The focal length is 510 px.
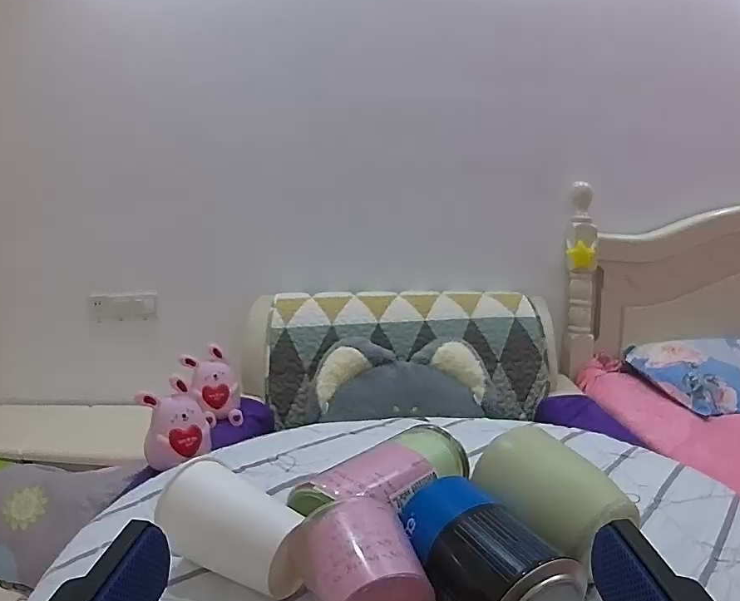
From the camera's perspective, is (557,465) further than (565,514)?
Yes

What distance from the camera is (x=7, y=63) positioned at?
131.9cm

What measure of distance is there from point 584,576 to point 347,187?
1.214 m

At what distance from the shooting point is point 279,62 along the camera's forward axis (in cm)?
129.5

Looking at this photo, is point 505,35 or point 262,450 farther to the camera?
point 505,35

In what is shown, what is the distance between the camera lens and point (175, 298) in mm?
1392

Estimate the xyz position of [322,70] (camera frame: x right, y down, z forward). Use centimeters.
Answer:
(-12.9, -63.0, 129.3)

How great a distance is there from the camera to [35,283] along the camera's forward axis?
1405 millimetres

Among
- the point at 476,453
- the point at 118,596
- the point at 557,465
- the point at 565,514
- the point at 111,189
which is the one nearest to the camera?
the point at 118,596

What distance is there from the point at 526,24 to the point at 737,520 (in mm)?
1350

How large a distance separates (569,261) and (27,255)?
64.39 inches

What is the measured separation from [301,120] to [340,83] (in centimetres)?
14.4

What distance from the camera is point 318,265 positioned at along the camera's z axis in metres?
1.361

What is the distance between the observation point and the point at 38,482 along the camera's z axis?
0.919 m

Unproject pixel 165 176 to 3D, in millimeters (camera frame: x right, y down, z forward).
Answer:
(-575, -365, 1350)

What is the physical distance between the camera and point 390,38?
127.2 centimetres

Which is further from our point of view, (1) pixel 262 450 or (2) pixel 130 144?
(2) pixel 130 144

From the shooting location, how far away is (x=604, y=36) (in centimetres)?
123.8

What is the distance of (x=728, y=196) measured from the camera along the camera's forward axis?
1.284 m

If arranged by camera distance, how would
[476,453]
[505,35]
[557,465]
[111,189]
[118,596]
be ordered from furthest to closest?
[111,189], [505,35], [476,453], [557,465], [118,596]

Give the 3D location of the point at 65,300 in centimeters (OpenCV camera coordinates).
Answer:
(-95.2, -3.0, 140.9)

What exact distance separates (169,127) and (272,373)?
771 millimetres

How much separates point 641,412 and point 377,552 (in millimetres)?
967
